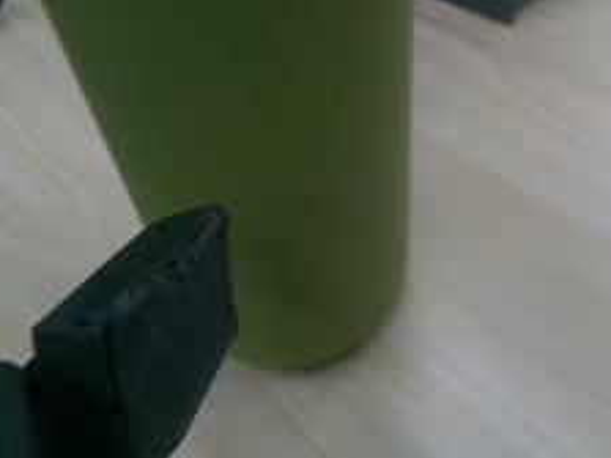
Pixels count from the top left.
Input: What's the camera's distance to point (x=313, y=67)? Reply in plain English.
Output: Point (x=313, y=67) lies at roughly 0.11 m from the camera.
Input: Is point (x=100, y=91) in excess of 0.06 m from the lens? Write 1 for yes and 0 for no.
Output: 1
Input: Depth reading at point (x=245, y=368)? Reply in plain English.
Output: The camera sees point (x=245, y=368) at a depth of 0.18 m.
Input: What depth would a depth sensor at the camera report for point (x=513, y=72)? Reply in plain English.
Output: Point (x=513, y=72) has a depth from the camera of 0.27 m.
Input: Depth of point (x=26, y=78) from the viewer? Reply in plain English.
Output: The depth of point (x=26, y=78) is 0.29 m.
